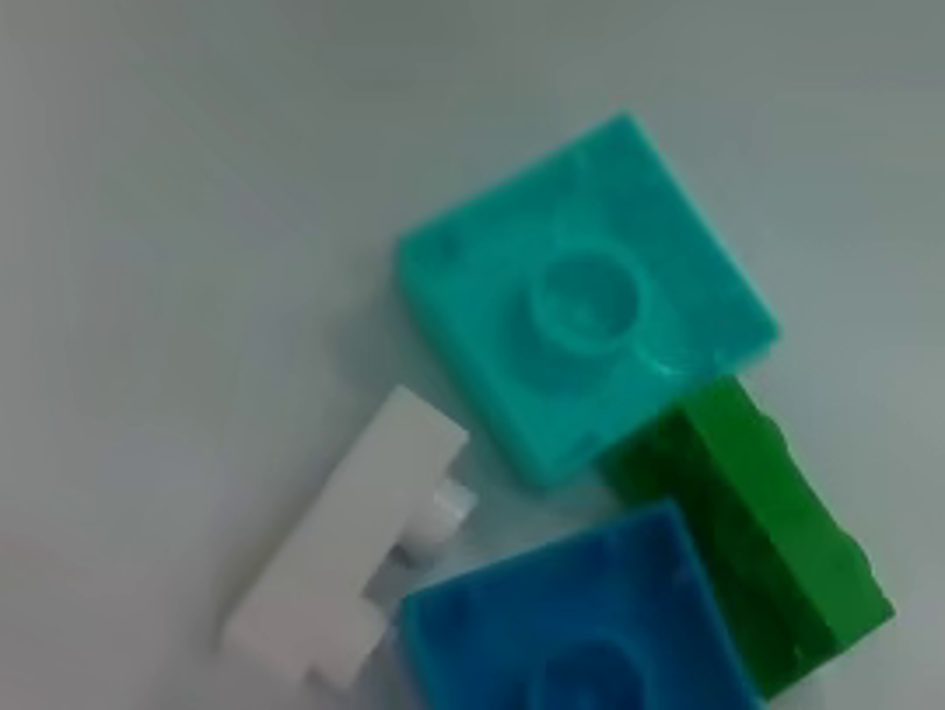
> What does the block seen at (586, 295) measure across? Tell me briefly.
Measured across, the block seen at (586, 295) comes to 3.4 cm.
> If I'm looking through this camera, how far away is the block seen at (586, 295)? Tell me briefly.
The depth of the block seen at (586, 295) is 23.7 cm.
